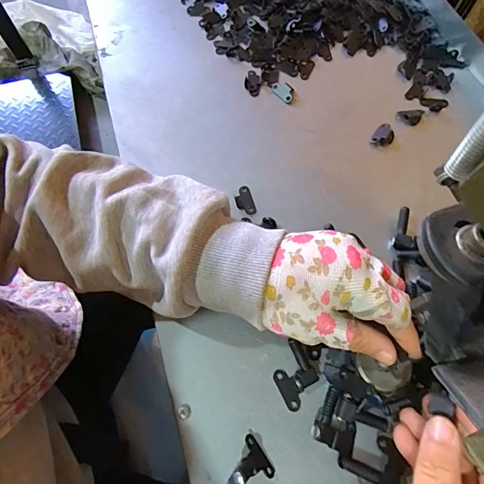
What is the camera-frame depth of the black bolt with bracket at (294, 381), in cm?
28.1
